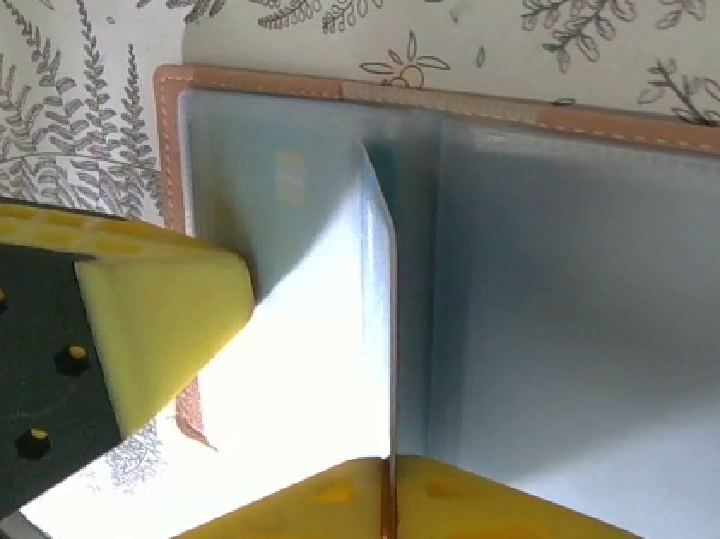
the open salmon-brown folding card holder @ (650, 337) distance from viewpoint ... 11 cm
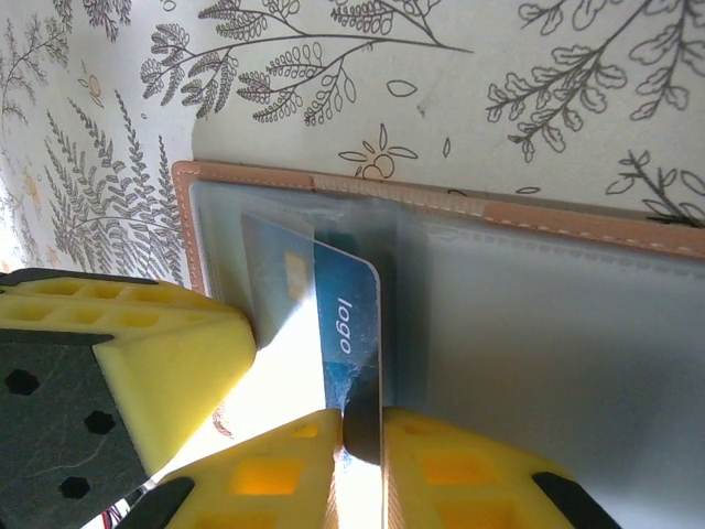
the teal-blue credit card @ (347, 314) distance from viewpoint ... 9 cm
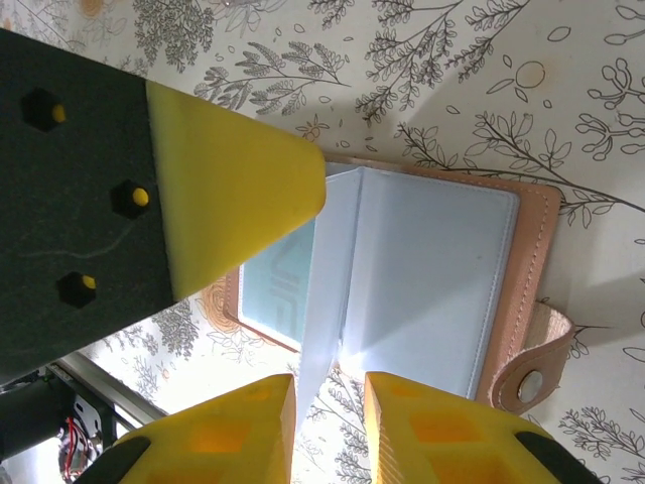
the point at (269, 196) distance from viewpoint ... 8 cm
